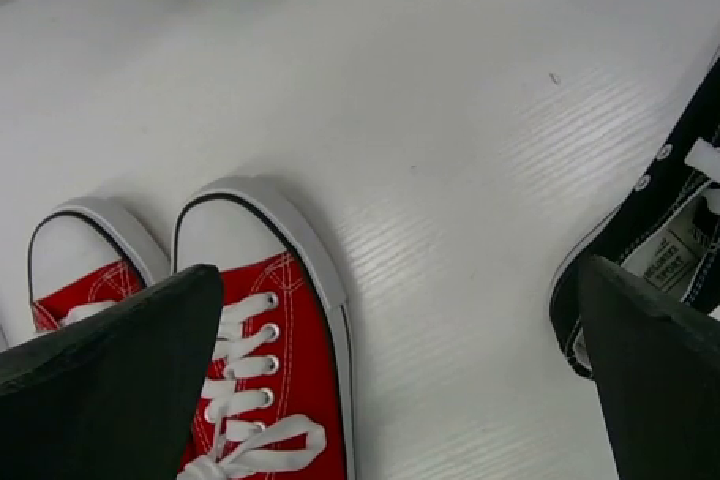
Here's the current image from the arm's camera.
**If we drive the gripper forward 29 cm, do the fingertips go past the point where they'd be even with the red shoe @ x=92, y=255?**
yep

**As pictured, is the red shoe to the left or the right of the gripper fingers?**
left

